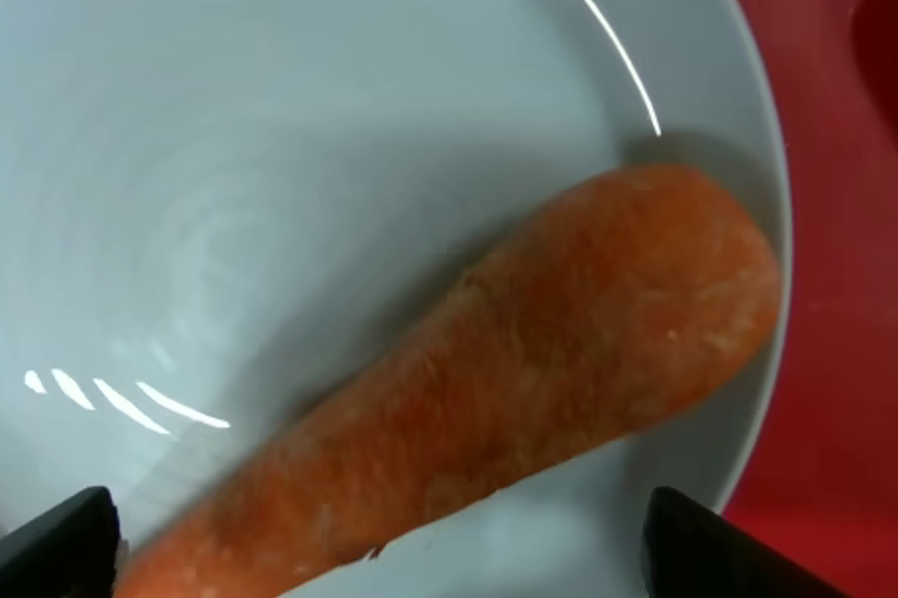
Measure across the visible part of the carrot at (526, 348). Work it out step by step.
Physical size ≈ 10.7 cm
Endpoints: (174, 525), (759, 232)
Size in the image = √((759 - 174)² + (525 - 232)²) = 654 px
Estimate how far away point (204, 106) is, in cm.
11.8
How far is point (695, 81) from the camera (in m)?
0.102
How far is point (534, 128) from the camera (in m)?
0.116
